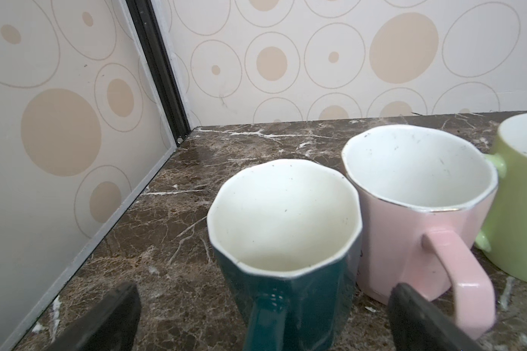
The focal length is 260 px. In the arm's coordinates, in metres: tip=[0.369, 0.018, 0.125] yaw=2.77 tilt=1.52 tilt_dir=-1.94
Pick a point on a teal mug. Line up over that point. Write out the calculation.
Teal mug: pixel (284, 252)
Spot straight below the gripper: (267, 329)
Error right in the image ≈ 0.009 m
Error up in the image ≈ 0.074 m
Image right, in the arm's axes = (cos(yaw), sin(yaw)) = (cos(2.77), sin(2.77)) = (-0.932, 0.363)
Image up, in the arm's axes = (-sin(yaw), cos(yaw)) = (-0.363, -0.932)
Move = error right × image right + error up × image up = 0.009 × (-0.932, 0.363) + 0.074 × (-0.363, -0.932) = (-0.035, -0.066) m
New position = tip + move = (0.369, 0.018) + (-0.035, -0.066) = (0.334, -0.048) m
Distance to move = √((-0.035)² + (-0.066)²) = 0.075 m
Already lined up (within 0.02 m)? 0.075 ≥ 0.02, so no
